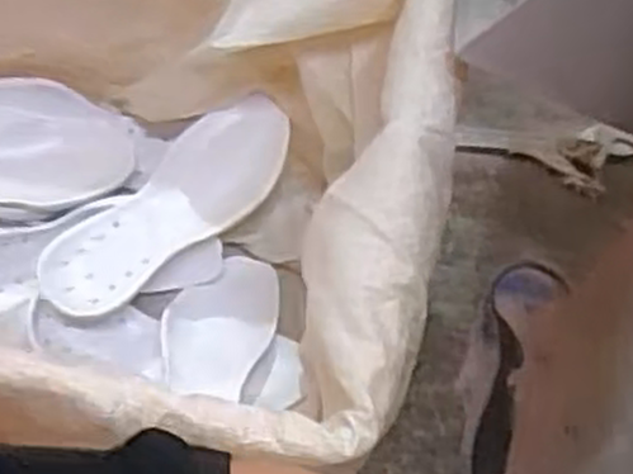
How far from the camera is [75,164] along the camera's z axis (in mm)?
1050

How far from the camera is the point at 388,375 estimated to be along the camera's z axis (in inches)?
25.72

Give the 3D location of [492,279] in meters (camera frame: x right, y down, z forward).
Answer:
(0.197, 0.047, 1.153)

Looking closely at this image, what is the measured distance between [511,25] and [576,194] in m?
0.550

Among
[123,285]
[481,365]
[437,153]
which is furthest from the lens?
[481,365]

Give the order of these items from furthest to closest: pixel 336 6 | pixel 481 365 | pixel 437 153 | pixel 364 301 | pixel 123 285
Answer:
pixel 481 365 → pixel 123 285 → pixel 336 6 → pixel 437 153 → pixel 364 301

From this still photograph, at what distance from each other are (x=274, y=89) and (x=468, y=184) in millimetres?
305

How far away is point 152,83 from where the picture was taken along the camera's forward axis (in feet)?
3.438

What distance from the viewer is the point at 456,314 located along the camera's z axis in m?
1.137

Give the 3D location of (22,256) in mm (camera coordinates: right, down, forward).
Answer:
(-314, 21, 1025)

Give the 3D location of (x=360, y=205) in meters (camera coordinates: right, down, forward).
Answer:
(0.031, -0.023, 0.716)

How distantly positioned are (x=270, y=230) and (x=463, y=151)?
0.294 metres

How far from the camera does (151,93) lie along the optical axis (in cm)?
106.4

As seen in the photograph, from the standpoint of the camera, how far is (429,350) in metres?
1.120

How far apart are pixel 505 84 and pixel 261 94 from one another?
1.183ft

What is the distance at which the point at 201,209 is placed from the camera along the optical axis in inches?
39.34

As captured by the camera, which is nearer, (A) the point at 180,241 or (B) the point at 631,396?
(B) the point at 631,396

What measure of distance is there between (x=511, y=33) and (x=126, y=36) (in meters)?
0.446

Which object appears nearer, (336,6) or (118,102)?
(336,6)

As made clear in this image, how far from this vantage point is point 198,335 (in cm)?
104.7

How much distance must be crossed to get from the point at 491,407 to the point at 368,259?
1.444ft

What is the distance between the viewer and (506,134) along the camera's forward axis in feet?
4.069
